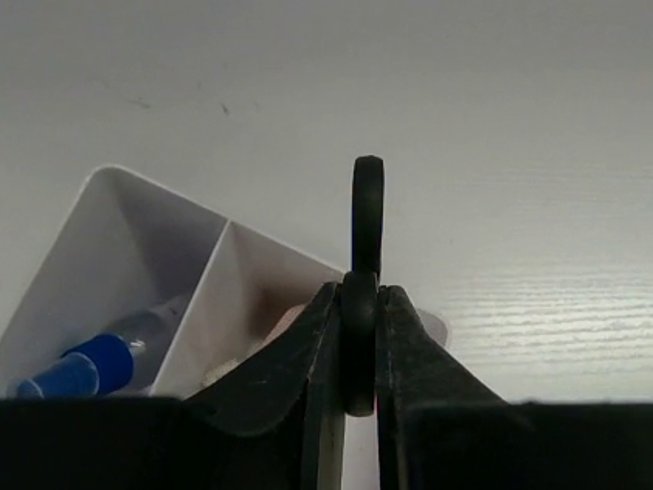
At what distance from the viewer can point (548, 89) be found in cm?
37.7

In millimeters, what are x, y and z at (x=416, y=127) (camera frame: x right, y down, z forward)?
(56, -73, 374)

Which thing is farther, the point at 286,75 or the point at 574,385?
the point at 286,75

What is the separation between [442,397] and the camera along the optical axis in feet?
0.26

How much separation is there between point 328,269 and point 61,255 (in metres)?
0.10

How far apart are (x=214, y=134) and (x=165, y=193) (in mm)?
153

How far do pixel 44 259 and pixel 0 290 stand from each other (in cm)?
16.6

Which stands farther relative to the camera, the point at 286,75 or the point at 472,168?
the point at 286,75

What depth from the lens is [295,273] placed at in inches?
10.36

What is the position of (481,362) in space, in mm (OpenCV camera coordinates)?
(85, 64, 325)

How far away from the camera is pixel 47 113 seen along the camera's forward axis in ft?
1.29

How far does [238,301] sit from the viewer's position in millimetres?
272

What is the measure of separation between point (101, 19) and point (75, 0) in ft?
0.08

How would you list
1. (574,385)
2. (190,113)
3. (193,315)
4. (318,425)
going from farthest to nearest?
1. (190,113)
2. (574,385)
3. (193,315)
4. (318,425)

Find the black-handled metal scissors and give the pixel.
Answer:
(369, 194)

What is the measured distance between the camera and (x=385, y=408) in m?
0.07

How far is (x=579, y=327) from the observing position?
1.070 ft

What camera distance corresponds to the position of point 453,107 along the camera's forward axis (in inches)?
14.83
